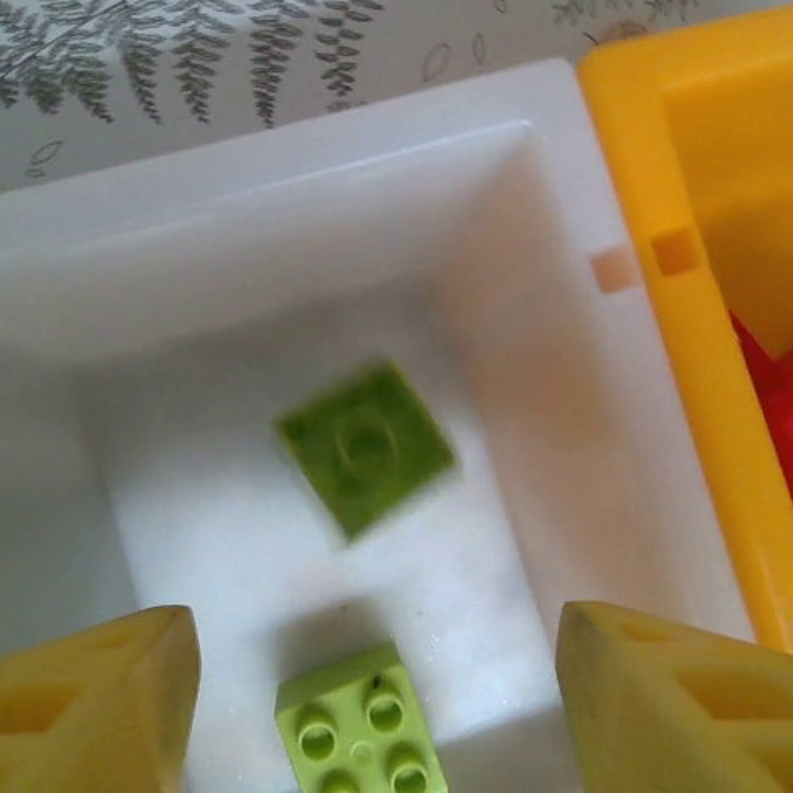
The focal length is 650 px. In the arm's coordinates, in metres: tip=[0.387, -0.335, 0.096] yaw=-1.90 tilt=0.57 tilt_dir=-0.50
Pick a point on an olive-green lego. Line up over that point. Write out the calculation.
Olive-green lego: pixel (354, 734)
Where the gripper would land: (346, 562)
Gap right in the image ≈ 0.000 m
Gap up in the image ≈ -0.035 m
Image right, in the arm's axes = (cos(yaw), sin(yaw)) = (cos(-1.90), sin(-1.90)) = (-0.323, -0.946)
Image up, in the arm's axes = (-sin(yaw), cos(yaw)) = (0.946, -0.323)
Move = gap right · image right + gap up · image up = 0.000 · (-0.323, -0.946) + (-0.035) · (0.946, -0.323) = (-0.033, 0.011) m
New position = tip + move = (0.387, -0.335) + (-0.033, 0.011) = (0.354, -0.324) m
Length of the move = √((-0.033)² + 0.011²) = 0.035 m
Lined up before moving (within 0.02 m)? 0.035 ≥ 0.02, so no
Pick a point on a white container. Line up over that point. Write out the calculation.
White container: pixel (68, 359)
Where the gripper would land: (346, 562)
Gap right in the image ≈ -0.066 m
Gap up in the image ≈ 0.050 m
Image right, in the arm's axes = (cos(yaw), sin(yaw)) = (cos(-1.90), sin(-1.90)) = (-0.323, -0.946)
Image up, in the arm's axes = (-sin(yaw), cos(yaw)) = (0.946, -0.323)
Move = gap right · image right + gap up · image up = -0.066 · (-0.323, -0.946) + 0.050 · (0.946, -0.323) = (0.069, 0.046) m
New position = tip + move = (0.387, -0.335) + (0.069, 0.046) = (0.456, -0.289) m
Length of the move = √(0.069² + 0.046²) = 0.083 m
Lined up before moving (within 0.02 m)? 0.083 ≥ 0.02, so no
